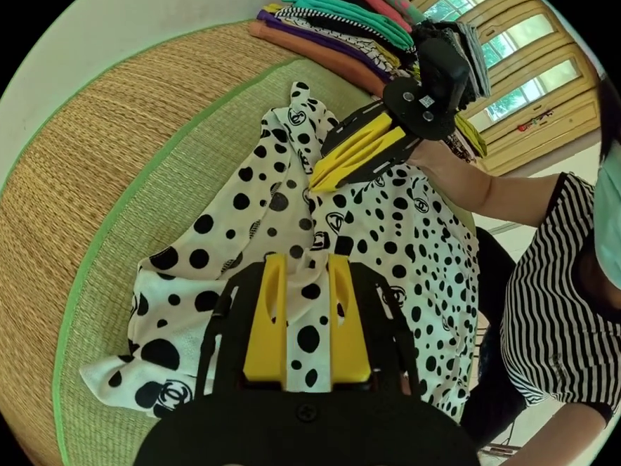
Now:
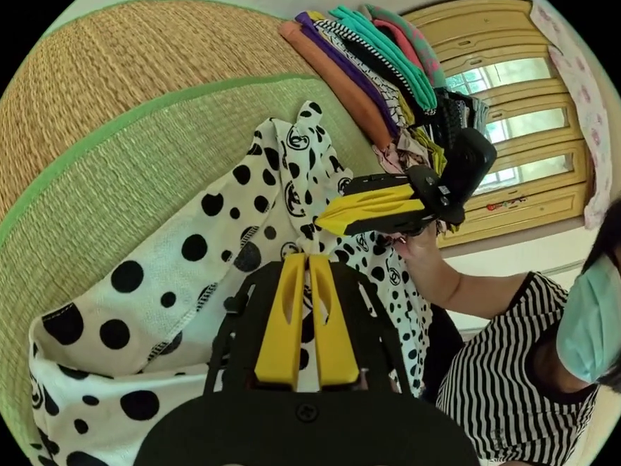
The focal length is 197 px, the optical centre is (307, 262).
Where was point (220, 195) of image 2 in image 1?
[249, 168]
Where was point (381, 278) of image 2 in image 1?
[404, 207]
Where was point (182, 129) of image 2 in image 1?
[211, 137]
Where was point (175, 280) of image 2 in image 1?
[233, 221]
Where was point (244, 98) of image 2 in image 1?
[245, 101]
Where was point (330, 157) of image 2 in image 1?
[328, 119]
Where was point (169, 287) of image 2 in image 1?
[230, 226]
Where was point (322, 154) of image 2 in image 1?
[320, 119]
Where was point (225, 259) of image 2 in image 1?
[262, 205]
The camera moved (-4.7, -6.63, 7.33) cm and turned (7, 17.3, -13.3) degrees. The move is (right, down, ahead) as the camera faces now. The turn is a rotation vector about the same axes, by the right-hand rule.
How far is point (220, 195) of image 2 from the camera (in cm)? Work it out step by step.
Match in image 1: (249, 168)
Lens distortion: too large to triangulate
Depth by eye ≈ 16.9 cm
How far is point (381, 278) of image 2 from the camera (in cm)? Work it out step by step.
Match in image 1: (404, 207)
Lens distortion: too large to triangulate
Depth by eye ≈ 37.2 cm
